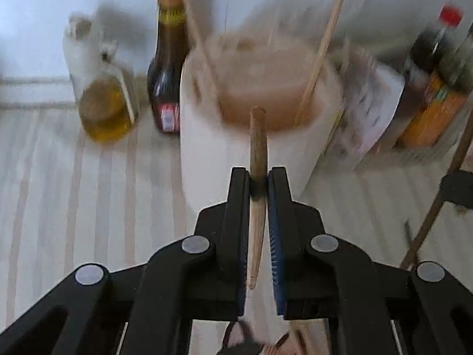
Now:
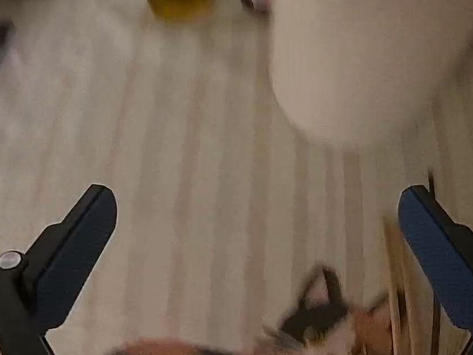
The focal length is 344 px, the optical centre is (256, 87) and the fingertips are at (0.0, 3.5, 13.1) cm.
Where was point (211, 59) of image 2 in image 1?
[137, 174]
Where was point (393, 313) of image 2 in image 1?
[296, 346]
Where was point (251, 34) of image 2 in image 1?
[165, 154]
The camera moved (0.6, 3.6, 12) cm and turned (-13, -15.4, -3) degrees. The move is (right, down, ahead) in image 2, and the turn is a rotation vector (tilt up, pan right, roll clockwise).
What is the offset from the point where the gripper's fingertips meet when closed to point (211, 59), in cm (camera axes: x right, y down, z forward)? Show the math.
In image 1: (137, 174)
Lens distortion: too large to triangulate
Estimated depth ≈ 35.7 cm
Right of the camera = (x - centre x) · depth / focal length = (211 - 256) · 35.7 / 344 = -4.7 cm
Down from the camera = (y - centre y) · depth / focal length = (59 - 87) · 35.7 / 344 = -2.9 cm
Offset = (right, down, depth) - fingertips = (-4.7, -2.9, 35.7) - (0.0, 3.5, 13.1) = (-4.7, -6.4, 22.6) cm
Between the fingers? no
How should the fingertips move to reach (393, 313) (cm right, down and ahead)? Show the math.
In image 1: (296, 346)
Lens distortion: too large to triangulate
Estimated depth ≈ 22.1 cm
Right of the camera ≈ 11.3 cm
Down from the camera ≈ 18.6 cm
Offset = (right, down, depth) - fingertips = (11.3, 18.6, 22.1) - (0.0, 3.5, 13.1) = (11.3, 15.1, 9.0) cm
Between the fingers? no
